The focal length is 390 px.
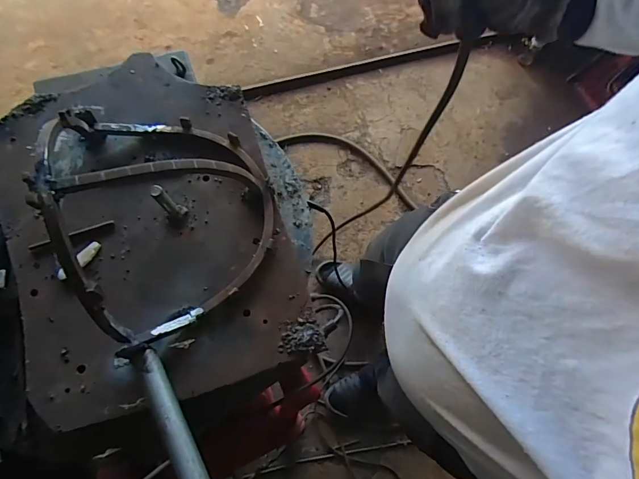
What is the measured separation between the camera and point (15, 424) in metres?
0.388

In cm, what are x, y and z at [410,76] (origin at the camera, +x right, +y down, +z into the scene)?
(37.0, -65.8, 159.2)

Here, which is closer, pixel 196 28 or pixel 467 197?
pixel 467 197

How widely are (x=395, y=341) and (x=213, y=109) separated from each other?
13.88 inches

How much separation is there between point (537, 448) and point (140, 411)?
33.1cm

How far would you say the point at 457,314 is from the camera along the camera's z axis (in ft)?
0.839

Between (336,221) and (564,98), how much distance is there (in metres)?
1.115

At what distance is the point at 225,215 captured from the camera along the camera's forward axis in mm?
440

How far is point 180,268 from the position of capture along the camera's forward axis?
16.62 inches

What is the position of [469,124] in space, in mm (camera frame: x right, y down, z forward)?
(589, -454, 1546)

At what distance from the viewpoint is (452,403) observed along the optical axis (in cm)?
27.1

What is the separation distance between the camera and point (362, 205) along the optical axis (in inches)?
54.52

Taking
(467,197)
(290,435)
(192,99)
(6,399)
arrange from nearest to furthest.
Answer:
(467,197), (6,399), (192,99), (290,435)

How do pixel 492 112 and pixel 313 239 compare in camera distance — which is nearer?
pixel 313 239

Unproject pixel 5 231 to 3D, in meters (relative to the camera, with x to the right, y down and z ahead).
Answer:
(-0.342, -0.009, 0.429)

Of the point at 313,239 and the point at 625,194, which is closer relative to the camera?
the point at 625,194

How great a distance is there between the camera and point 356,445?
1133mm

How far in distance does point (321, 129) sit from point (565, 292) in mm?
1362

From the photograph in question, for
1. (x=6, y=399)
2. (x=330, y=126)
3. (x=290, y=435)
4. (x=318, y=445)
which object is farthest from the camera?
(x=330, y=126)

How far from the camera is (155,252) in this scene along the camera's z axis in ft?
1.392

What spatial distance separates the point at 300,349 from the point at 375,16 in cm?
175.3

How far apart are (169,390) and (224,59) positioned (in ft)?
4.946

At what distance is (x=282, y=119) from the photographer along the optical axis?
1471 millimetres
